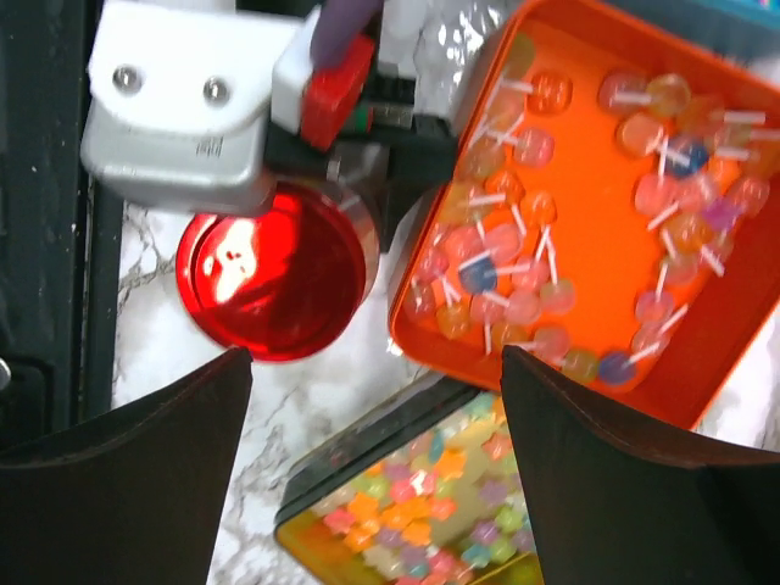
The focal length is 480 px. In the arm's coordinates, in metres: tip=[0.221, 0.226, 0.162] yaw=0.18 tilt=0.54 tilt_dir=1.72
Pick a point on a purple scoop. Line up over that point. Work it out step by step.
Purple scoop: pixel (343, 17)
Going straight down, the gripper lands at: (377, 249)
Gap right in the picture ~ -0.002 m
Gap up in the picture ~ 0.085 m
Picture right, in the arm's axes = (cos(yaw), sin(yaw)) = (cos(0.18), sin(0.18)) = (0.984, 0.179)
Picture up, in the arm's axes = (-sin(yaw), cos(yaw)) = (-0.179, 0.984)
Move = gap right * picture right + gap up * picture up = -0.002 * (0.984, 0.179) + 0.085 * (-0.179, 0.984) = (-0.017, 0.083) m
Goal = tip + move = (0.221, 0.226) + (-0.017, 0.083) = (0.204, 0.309) m
Length of the move = sqrt((-0.017)**2 + 0.083**2) = 0.085 m
Lined up already (within 0.02 m)? 0.085 >= 0.02, so no
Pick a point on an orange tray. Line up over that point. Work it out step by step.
Orange tray: pixel (583, 39)
Going straight down, the gripper lands at: (377, 249)
Gap right in the picture ~ 0.110 m
Gap up in the picture ~ 0.112 m
Picture right, in the arm's axes = (cos(yaw), sin(yaw)) = (cos(0.18), sin(0.18)) = (0.984, 0.179)
Picture up, in the arm's axes = (-sin(yaw), cos(yaw)) = (-0.179, 0.984)
Move = gap right * picture right + gap up * picture up = 0.110 * (0.984, 0.179) + 0.112 * (-0.179, 0.984) = (0.088, 0.130) m
Goal = tip + move = (0.221, 0.226) + (0.088, 0.130) = (0.309, 0.356) m
Length of the move = sqrt(0.088**2 + 0.130**2) = 0.157 m
Lined up already (within 0.02 m)? 0.157 >= 0.02, so no
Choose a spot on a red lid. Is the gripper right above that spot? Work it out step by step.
Red lid: pixel (272, 283)
Going straight down, the gripper lands at: (377, 249)
Gap right in the picture ~ -0.033 m
Gap up in the picture ~ 0.020 m, after correcting for the viewing angle (in raw pixels, the point is below the landing spot)
Picture right, in the arm's axes = (cos(yaw), sin(yaw)) = (cos(0.18), sin(0.18)) = (0.984, 0.179)
Picture up, in the arm's axes = (-sin(yaw), cos(yaw)) = (-0.179, 0.984)
Move = gap right * picture right + gap up * picture up = -0.033 * (0.984, 0.179) + 0.020 * (-0.179, 0.984) = (-0.036, 0.014) m
Goal = tip + move = (0.221, 0.226) + (-0.036, 0.014) = (0.185, 0.240) m
Length of the move = sqrt((-0.036)**2 + 0.014**2) = 0.039 m
Lined up (within 0.02 m)? 0.039 >= 0.02, so no
